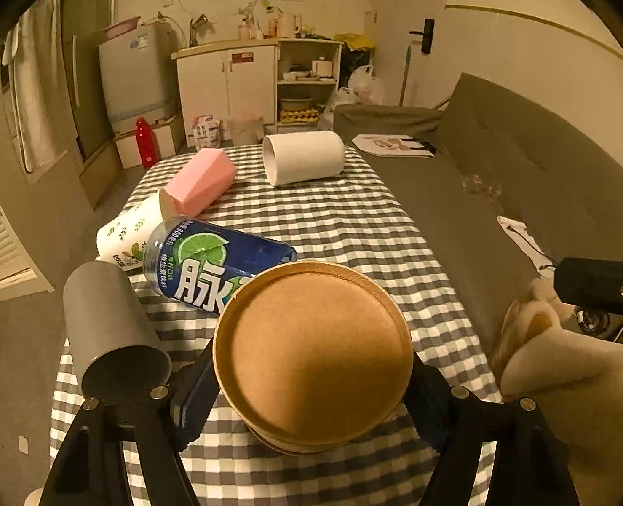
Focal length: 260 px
Is the spot at <197, 144> nearer to the point the photo was taken from than the spot at <139, 118>?
No.

Is the spot at <364, 381> nearer to the point the photo was taken from than the spot at <394, 119>?
Yes.

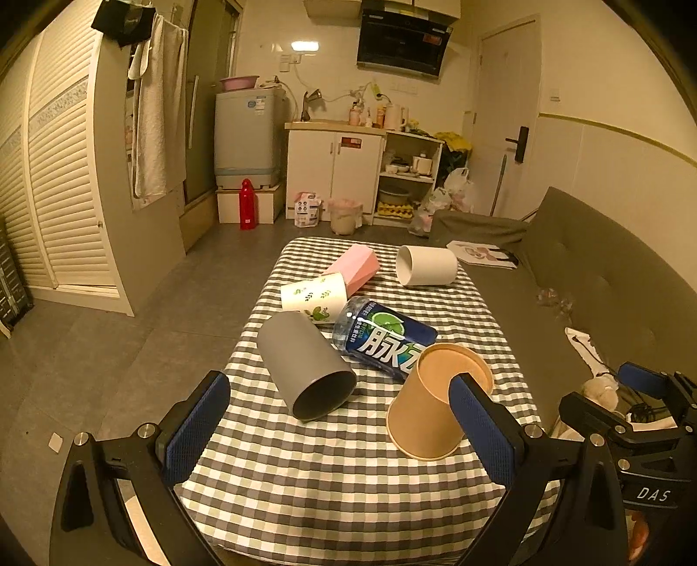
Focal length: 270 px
Is the spot at <478, 139> nearer to the point the photo was taken from than the spot at <197, 298>?
No.

Is the spot at <387, 103> nearer to the point the photo was taken from than the spot at <495, 248>?
No.

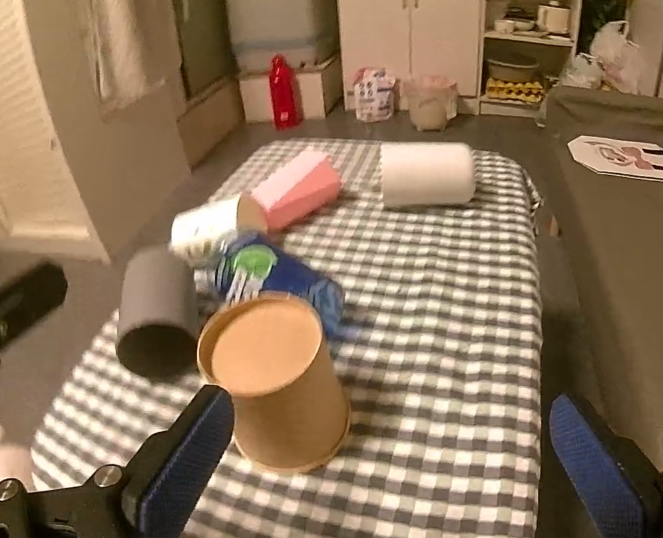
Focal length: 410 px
Is the spot at <494, 223> nearer to the point the photo was taken from than the spot at <300, 337>?
No.

Is the spot at <151, 304> nearer to the point the photo was taken from than the spot at <340, 514>?
No.

